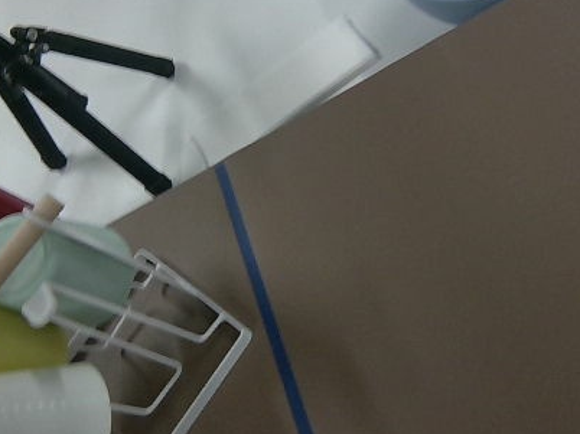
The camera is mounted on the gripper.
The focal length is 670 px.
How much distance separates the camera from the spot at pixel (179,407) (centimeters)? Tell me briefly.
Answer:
Roughly 49.3 cm from the viewpoint.
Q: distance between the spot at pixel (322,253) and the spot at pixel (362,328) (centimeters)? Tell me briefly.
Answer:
It comes to 6.5 cm.
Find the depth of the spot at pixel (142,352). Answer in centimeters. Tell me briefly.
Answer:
About 51.0 cm from the camera.
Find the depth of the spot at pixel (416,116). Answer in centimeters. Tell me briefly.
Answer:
Around 50.2 cm.
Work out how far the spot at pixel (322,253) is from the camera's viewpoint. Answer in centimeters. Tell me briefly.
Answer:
Around 49.3 cm.
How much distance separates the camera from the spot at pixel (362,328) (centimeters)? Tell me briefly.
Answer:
The spot at pixel (362,328) sits about 45.9 cm away.
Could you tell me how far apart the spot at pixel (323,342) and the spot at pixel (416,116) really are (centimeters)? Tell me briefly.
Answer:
About 18.1 cm apart.
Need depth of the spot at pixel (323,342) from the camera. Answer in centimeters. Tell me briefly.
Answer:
46.7 cm.
